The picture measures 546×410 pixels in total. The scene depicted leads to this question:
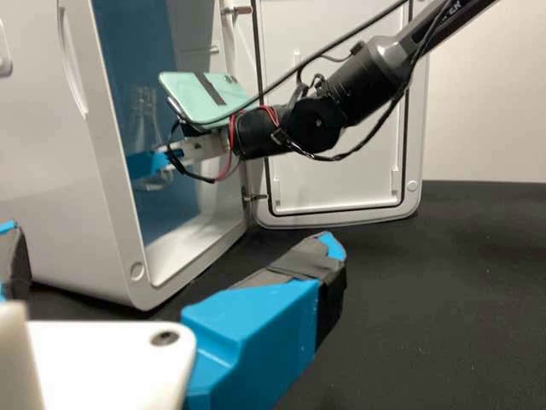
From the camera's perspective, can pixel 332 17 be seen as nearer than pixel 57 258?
No

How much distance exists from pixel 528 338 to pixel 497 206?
0.33 metres

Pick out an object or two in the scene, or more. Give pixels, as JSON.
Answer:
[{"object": "clear glass conical flask", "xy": [148, 128]}]

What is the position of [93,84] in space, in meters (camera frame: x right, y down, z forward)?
(-0.152, -0.104, 0.331)

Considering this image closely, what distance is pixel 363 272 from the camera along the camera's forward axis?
18.33 inches

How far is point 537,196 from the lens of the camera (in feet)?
2.10

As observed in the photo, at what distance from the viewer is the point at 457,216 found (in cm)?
59.7

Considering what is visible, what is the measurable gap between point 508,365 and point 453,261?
0.17 m

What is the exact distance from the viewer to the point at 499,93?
667 mm

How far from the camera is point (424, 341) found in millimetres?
345

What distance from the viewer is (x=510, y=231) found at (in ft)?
1.75

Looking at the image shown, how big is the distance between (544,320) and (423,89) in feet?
1.09

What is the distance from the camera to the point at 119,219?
1.203ft

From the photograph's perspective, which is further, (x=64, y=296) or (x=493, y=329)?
(x=64, y=296)

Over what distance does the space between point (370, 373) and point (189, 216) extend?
38.0cm

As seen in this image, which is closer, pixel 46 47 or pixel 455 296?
pixel 46 47

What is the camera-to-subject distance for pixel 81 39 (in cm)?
31.7

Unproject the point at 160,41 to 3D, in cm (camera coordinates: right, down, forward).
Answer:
(-15.2, -22.8, 53.3)
